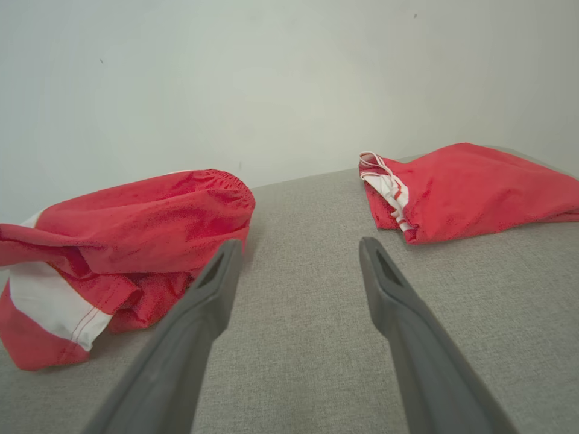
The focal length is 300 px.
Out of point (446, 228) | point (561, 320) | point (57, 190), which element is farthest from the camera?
point (57, 190)

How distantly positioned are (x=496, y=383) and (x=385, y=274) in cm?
13.3

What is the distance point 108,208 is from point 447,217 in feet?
0.892

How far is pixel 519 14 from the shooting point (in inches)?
19.91

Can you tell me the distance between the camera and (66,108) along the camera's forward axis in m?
0.607

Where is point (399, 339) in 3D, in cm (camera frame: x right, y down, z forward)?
(2.9, 3.2, 7.3)

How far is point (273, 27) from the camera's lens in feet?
1.759

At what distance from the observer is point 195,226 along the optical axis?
24.2 centimetres

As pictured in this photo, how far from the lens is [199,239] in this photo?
24.2cm

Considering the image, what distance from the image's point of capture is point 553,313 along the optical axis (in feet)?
0.577

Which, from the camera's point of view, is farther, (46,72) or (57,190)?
(57,190)

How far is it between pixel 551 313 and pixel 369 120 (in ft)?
1.612

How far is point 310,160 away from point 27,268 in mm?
500

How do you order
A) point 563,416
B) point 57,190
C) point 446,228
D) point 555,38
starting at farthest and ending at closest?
point 57,190, point 555,38, point 446,228, point 563,416

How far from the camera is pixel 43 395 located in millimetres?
214

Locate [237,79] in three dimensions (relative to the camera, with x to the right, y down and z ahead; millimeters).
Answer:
(-95, -255, 575)

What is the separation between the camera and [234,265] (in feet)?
0.331

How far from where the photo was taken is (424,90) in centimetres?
56.7

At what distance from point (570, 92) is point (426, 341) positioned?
2.542 ft

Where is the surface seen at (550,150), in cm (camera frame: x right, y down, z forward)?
(57.2, -14.8, 60.2)

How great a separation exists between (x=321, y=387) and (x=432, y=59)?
0.597 m

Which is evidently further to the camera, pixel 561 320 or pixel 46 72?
pixel 46 72

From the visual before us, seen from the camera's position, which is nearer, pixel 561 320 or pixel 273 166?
pixel 561 320
